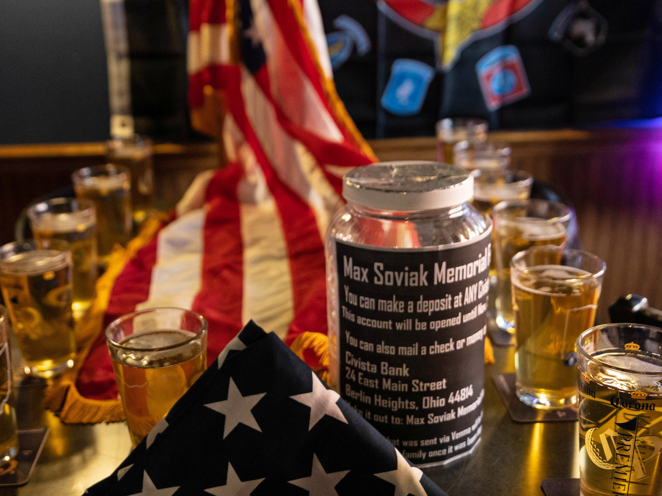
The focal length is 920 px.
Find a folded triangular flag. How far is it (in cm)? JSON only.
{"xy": [263, 456], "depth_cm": 67.6}
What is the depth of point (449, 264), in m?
0.690
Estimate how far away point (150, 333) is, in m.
0.806
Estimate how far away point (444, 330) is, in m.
0.711
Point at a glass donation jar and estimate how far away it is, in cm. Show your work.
Position in the image: (410, 305)
Opposite edges: (401, 162), (423, 465)
Span in the image = √((423 − 401)² + (465 − 162)²) = 304 px
Real span ≈ 23.8 cm
Distance = focal length × real span / span in the image = 920 × 23.8 / 304 = 72.0 cm
